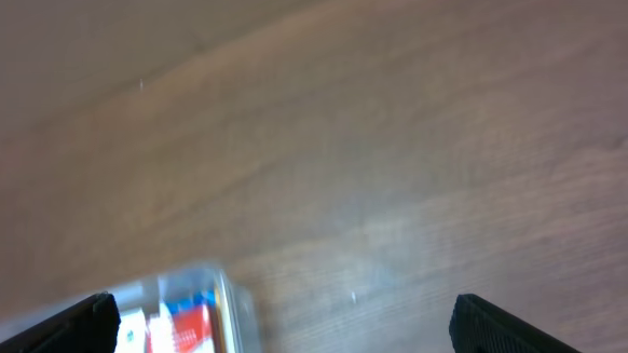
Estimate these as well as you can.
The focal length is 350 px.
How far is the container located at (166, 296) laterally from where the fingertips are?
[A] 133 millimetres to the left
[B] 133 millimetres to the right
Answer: [A] 133 millimetres to the left
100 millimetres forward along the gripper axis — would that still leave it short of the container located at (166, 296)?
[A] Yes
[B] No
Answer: [A] Yes
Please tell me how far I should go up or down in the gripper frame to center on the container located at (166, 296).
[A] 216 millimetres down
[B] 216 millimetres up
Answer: [A] 216 millimetres down
